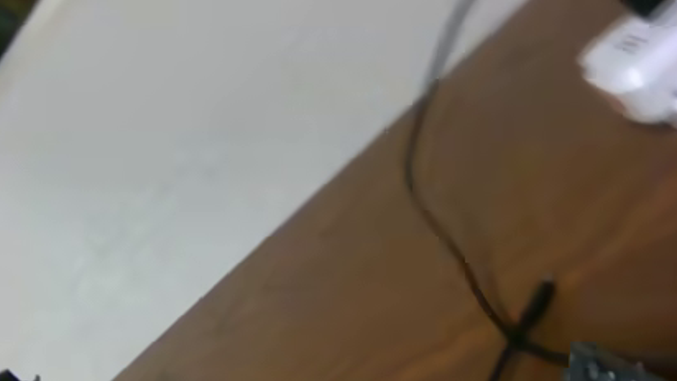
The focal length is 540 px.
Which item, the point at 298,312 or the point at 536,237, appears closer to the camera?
the point at 536,237

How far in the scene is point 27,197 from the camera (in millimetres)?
616

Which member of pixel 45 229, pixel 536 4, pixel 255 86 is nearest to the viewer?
pixel 536 4

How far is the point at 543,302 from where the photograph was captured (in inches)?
11.78

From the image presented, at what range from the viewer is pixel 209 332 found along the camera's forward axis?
0.597 metres

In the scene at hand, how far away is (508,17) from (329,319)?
1.151 feet

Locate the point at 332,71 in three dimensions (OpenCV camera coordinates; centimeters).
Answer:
(-0.8, -12.7, 57.8)

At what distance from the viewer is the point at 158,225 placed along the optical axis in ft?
2.111

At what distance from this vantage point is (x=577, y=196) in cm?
33.7

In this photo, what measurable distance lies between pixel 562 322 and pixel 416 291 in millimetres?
117

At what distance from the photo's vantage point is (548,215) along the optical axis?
34.3 cm

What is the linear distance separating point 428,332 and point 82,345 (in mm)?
580

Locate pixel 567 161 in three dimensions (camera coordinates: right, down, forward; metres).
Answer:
(0.146, -0.018, 0.362)

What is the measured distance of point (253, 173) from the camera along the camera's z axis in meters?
0.621

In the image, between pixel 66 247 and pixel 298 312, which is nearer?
pixel 298 312

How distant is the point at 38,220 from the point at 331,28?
42.6cm

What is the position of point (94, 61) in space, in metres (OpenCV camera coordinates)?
(-0.262, -0.139, 0.552)

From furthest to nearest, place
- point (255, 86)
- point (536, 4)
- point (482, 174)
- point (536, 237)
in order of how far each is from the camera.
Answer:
point (255, 86), point (536, 4), point (482, 174), point (536, 237)

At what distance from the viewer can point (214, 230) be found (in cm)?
65.1

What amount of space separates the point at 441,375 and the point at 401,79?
1.154ft

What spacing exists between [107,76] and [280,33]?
193mm

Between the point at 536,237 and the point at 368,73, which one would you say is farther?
the point at 368,73

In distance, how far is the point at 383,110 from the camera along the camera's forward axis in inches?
23.63
